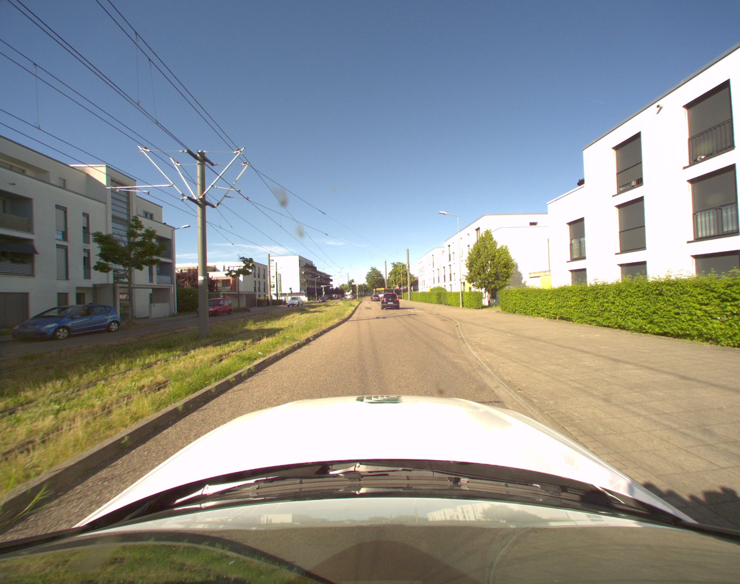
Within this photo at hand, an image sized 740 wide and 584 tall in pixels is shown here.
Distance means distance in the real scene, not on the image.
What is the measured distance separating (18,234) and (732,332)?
32.6 meters

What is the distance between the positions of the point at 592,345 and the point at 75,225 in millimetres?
32049

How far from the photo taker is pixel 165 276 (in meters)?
30.7

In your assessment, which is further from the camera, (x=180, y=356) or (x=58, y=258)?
(x=58, y=258)

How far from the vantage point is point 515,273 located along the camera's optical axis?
24792mm

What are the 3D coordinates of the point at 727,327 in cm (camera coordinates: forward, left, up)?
(601, -763, -80)

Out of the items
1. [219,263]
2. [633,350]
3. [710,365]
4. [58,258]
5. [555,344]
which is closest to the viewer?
[710,365]

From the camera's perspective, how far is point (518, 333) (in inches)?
348

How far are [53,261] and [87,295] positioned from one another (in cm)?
467

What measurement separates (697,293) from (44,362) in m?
16.1

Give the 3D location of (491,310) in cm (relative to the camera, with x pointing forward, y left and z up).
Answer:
(1960, -825, -138)

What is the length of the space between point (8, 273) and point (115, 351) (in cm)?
1715

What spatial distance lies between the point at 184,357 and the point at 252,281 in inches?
2041

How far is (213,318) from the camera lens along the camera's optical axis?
23.3 m

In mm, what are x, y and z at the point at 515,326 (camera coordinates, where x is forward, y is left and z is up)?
(10594, -5368, -1355)

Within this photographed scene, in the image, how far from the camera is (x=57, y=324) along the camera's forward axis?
12688 mm

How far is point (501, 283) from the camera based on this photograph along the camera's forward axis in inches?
889

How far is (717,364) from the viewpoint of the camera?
15.2ft

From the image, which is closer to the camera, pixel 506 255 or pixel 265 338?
pixel 265 338

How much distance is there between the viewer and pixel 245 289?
51859 mm

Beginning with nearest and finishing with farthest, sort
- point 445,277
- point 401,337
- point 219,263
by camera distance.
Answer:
point 401,337 < point 445,277 < point 219,263

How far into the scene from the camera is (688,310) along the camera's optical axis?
6.62 metres
